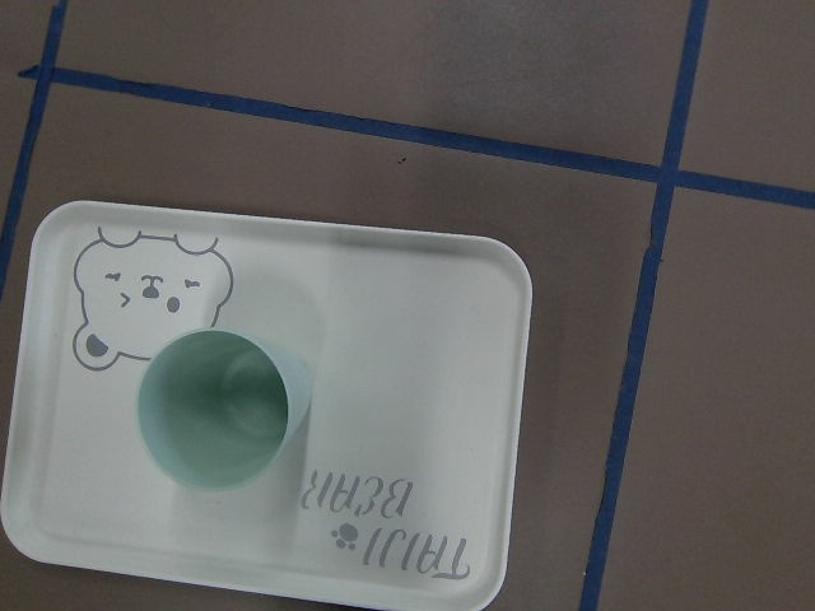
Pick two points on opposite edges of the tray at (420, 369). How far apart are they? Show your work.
True size ≈ 30.7 cm
Edge pixels: (14, 385), (518, 431)
Size in pixels = sqrt((518 - 14)^2 + (431 - 385)^2) = 506 px
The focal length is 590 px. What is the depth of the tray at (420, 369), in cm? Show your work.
Distance = focal length * true size / size in pixels = 590 * 30.7 / 506 = 35.8 cm
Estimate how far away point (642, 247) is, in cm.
35.1
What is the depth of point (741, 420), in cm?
34.2
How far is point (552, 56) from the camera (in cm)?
36.0
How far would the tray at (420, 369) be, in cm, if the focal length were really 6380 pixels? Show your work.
Distance = focal length * true size / size in pixels = 6380 * 30.7 / 506 = 387.1 cm
